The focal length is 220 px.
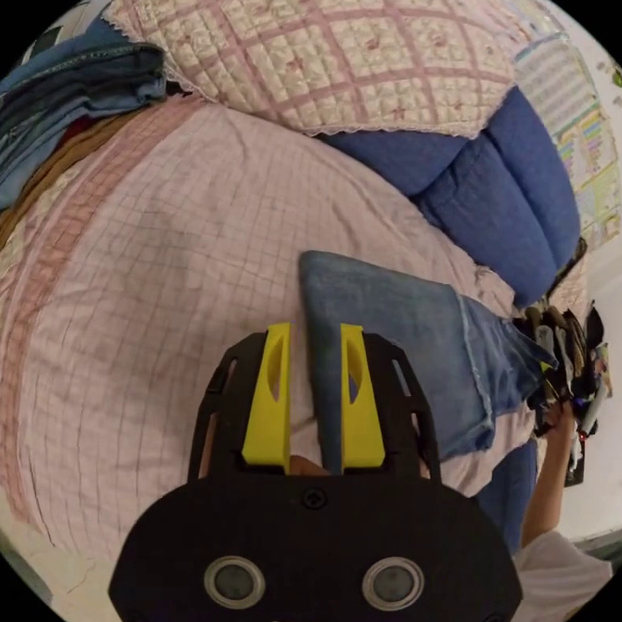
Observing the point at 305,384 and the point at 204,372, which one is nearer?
the point at 204,372

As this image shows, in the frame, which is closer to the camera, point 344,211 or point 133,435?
point 133,435

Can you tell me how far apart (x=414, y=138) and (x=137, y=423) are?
0.850 meters

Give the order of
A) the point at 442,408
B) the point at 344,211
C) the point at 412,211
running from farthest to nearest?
1. the point at 412,211
2. the point at 344,211
3. the point at 442,408

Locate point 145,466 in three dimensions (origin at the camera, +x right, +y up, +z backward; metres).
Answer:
(-0.166, -0.149, -0.151)

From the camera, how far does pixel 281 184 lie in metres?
0.405

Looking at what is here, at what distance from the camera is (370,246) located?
1.496 feet

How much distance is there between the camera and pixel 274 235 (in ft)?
1.122

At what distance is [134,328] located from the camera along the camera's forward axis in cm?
20.0

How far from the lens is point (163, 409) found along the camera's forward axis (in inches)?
7.23

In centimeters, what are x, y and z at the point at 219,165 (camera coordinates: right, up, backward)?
(-16.9, 27.0, -34.9)

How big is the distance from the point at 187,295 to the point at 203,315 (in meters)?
0.032

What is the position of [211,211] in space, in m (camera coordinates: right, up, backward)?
(-0.150, 0.151, -0.305)

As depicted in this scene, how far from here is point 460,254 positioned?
0.783 m

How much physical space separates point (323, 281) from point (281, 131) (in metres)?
0.469

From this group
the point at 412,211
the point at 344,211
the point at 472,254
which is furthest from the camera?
the point at 472,254

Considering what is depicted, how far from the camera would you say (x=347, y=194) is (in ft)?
1.650

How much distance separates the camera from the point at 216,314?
25.2 cm

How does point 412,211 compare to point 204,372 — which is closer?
point 204,372

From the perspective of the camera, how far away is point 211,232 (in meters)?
0.292

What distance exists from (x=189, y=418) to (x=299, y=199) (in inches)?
15.94

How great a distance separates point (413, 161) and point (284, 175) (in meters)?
0.454

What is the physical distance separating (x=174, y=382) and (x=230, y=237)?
20.8 centimetres
